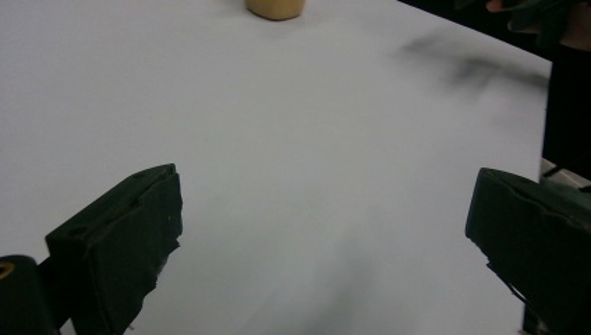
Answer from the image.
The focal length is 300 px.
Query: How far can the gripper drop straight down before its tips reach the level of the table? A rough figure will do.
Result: 6 cm
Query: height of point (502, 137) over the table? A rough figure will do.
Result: 0 cm
